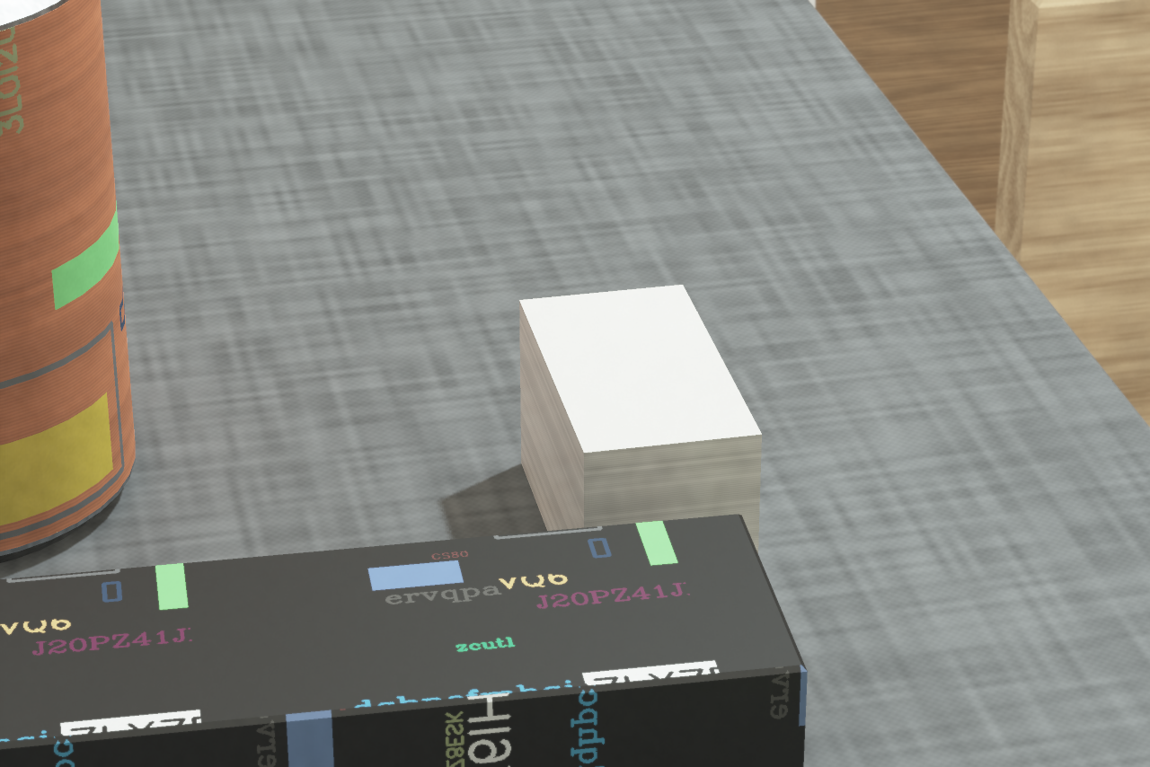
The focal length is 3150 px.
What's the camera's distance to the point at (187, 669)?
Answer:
19.1 in
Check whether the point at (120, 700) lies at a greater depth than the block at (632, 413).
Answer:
no
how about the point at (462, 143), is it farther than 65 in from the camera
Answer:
no
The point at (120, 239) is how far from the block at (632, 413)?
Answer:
7.3 in
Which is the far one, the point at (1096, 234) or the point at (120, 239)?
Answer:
the point at (1096, 234)
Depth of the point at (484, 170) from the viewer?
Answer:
29.0 in
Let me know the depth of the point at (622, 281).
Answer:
26.9 in
